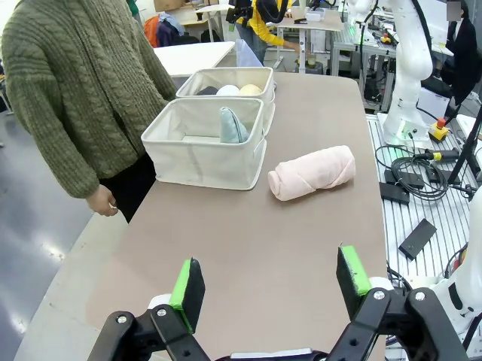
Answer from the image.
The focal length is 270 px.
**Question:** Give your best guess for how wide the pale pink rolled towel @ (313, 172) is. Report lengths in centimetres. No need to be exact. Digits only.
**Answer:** 8

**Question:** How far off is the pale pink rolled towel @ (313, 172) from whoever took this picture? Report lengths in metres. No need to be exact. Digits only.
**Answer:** 0.60

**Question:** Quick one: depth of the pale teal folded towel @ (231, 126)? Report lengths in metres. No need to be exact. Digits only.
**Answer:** 0.59

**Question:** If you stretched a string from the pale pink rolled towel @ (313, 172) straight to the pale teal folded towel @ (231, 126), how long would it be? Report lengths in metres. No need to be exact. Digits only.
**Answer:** 0.21

